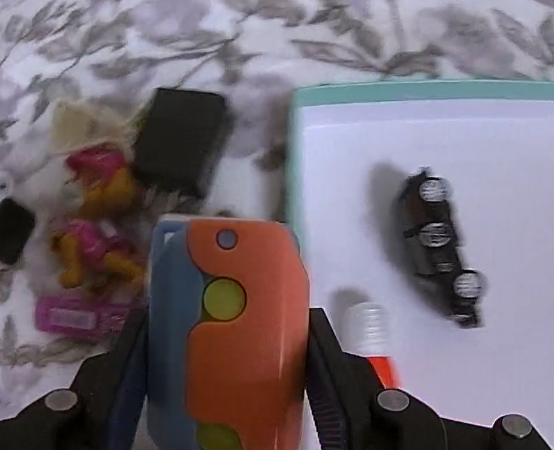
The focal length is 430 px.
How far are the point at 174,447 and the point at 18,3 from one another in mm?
428

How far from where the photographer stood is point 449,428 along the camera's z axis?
77mm

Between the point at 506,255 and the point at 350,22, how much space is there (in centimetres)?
17.8

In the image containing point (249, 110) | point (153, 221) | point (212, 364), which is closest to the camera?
point (212, 364)

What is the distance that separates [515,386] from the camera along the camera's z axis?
0.169m

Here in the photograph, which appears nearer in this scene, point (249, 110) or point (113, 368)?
point (113, 368)

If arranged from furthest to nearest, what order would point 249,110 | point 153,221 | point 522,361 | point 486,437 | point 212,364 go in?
point 249,110, point 153,221, point 522,361, point 212,364, point 486,437

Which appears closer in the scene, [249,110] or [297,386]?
[297,386]

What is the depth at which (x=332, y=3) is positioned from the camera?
0.885 feet

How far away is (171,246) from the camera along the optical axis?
0.330 feet

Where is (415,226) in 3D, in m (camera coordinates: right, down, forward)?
(0.060, 0.001, 0.179)

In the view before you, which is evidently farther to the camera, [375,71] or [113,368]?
[375,71]

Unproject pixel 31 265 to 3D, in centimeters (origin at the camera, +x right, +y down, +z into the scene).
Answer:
(-14.0, 2.5, 21.7)

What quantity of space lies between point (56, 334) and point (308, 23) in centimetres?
24.9

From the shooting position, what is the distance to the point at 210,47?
0.267 m

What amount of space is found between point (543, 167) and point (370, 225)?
0.112 metres

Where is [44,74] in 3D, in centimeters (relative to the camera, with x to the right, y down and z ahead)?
(-17.3, -11.4, 27.5)

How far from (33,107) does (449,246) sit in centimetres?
28.0

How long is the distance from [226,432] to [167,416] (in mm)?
15

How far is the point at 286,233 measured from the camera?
4.08 inches

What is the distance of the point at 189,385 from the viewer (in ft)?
0.318

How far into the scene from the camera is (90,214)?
19.8 cm

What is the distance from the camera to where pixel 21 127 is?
258mm
